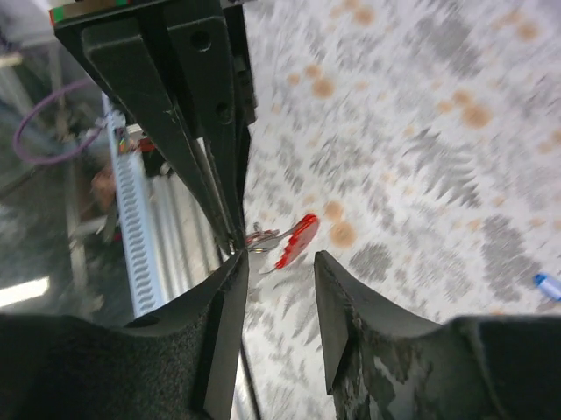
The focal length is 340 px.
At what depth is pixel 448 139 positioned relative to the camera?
56.6 cm

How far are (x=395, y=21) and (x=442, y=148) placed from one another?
0.271 metres

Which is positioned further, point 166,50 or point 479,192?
point 479,192

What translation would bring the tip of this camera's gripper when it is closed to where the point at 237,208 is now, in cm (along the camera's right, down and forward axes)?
(-2.3, -2.1, 3.3)

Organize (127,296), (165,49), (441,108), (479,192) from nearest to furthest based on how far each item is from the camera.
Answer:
1. (165,49)
2. (127,296)
3. (479,192)
4. (441,108)

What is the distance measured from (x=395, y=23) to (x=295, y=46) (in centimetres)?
19.6

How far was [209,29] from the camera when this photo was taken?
125mm

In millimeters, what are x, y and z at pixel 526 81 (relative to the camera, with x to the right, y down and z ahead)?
(429, -234, 598)

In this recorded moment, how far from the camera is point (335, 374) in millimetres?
98

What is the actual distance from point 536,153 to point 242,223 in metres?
0.583

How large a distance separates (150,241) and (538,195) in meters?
0.610

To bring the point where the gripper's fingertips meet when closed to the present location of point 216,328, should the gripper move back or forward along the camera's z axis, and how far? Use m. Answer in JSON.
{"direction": "back", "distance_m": 0.067}

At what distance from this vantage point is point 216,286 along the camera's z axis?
9.9cm

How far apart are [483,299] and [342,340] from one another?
498 mm

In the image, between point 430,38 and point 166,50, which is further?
point 430,38

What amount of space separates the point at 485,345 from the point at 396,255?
1.650ft

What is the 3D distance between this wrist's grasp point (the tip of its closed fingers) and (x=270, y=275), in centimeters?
36.2

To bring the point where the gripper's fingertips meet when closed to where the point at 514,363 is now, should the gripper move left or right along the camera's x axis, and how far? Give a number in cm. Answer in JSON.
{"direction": "right", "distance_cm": 2.2}

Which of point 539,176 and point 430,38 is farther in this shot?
point 430,38

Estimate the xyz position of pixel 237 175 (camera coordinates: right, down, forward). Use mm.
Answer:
(-27, -23, 204)

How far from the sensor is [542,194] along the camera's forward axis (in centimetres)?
53.7

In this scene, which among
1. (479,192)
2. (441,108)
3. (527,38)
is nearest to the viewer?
(479,192)

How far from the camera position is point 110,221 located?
0.530 m

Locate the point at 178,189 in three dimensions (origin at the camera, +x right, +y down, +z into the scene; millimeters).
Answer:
(-167, -39, 543)

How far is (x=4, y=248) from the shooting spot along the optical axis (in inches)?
20.39

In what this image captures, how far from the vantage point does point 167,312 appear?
0.262 feet

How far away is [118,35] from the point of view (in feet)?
0.398
